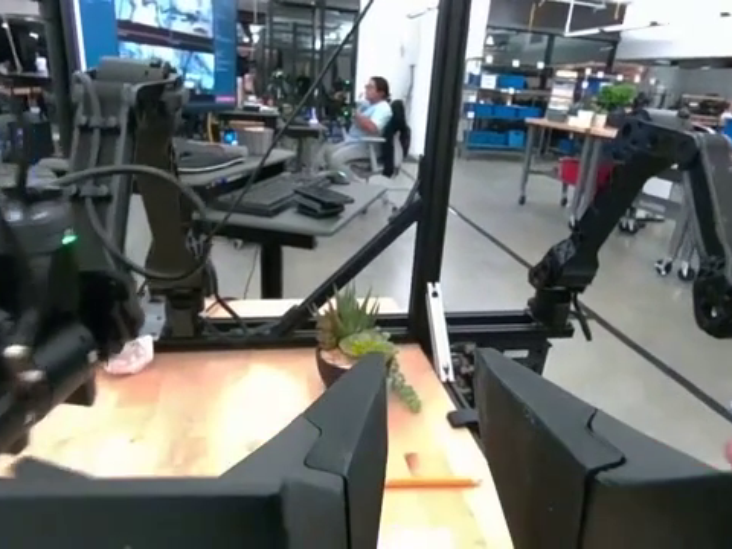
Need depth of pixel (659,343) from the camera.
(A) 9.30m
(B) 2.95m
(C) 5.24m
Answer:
(B)
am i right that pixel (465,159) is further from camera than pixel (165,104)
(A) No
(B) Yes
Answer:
(B)
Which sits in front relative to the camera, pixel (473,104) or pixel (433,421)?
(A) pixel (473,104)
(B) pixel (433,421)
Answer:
(B)
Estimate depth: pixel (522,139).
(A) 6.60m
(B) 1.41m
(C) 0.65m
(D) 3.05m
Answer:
(A)
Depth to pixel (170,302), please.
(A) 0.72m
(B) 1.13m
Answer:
(A)
